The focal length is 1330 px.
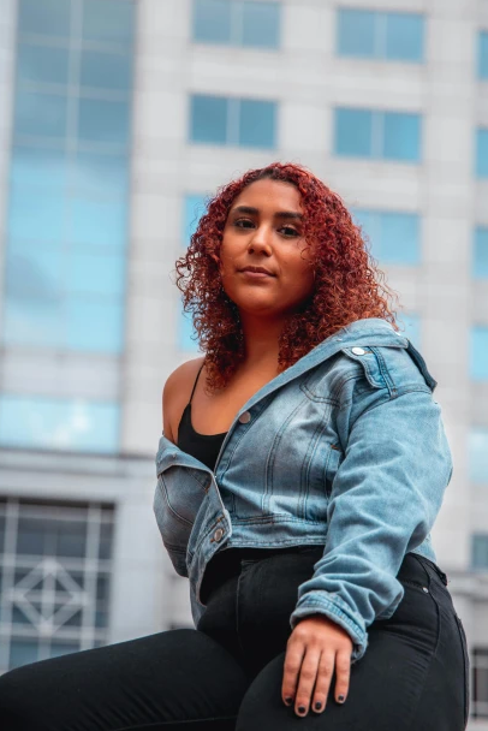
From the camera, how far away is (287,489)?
2.69 meters

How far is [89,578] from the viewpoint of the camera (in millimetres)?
26715

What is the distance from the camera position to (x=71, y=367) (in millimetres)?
27455

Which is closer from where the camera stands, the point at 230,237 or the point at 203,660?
the point at 203,660

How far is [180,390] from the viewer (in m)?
3.19

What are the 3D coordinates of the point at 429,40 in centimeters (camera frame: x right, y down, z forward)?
(413, -723, 2966)

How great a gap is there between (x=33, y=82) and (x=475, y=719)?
644 inches

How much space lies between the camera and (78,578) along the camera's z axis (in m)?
26.6

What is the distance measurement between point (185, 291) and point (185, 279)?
0.03 meters

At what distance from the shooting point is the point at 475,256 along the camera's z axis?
2945 centimetres

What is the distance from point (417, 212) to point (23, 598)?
11702 millimetres

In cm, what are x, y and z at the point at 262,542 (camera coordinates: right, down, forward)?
(4, 36, 265)

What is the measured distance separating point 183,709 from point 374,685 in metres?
0.42

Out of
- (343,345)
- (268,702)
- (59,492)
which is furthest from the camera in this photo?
(59,492)

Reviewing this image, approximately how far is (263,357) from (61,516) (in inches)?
969

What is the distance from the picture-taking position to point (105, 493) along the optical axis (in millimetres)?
26955

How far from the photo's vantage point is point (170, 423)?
315 centimetres

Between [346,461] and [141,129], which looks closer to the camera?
[346,461]

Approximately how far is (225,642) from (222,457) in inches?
15.4

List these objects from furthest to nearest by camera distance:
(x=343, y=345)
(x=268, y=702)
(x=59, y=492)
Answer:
(x=59, y=492)
(x=343, y=345)
(x=268, y=702)

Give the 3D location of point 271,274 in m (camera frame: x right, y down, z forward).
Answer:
(0.06, -0.20, 2.99)

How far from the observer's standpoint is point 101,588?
87.7ft

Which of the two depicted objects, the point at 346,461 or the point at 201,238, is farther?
the point at 201,238
